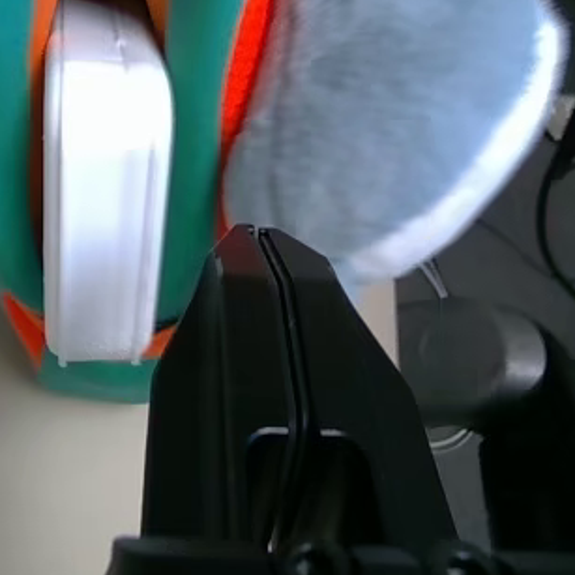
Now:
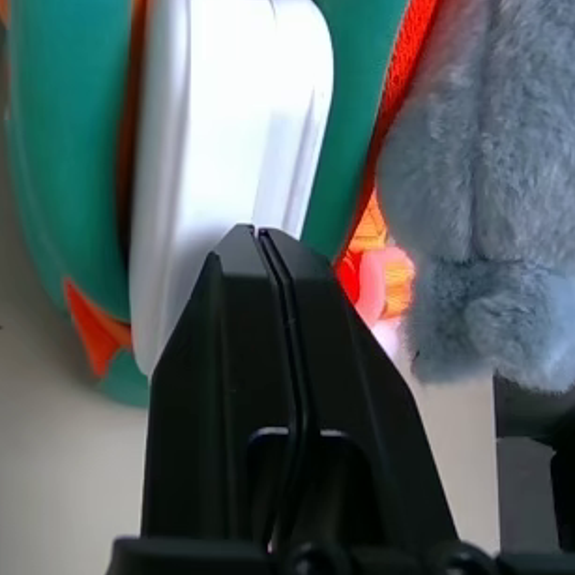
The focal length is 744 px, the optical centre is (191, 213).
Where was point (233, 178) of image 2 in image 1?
[111, 199]
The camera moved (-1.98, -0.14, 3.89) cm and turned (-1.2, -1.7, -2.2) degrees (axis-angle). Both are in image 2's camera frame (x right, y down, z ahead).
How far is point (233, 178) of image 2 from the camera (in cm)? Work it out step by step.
Same point in image 1: (111, 199)
Lens distortion: small
Without the rotation = (111, 199) rotated by (1.2, 1.7, 2.2) degrees = (134, 181)
Disparity in x = 134 - 233 = -99 px
Pixels from centre = 134 - 191 = -57 px
Depth = (focal length * move right - pixels from centre * move ahead) / disparity = (744 * (-1.98) - (-57) * 3.89) / (-99) = (-1473.12 - (-221.73)) / (-99) = -1251.39 / (-99) = 12.6 cm
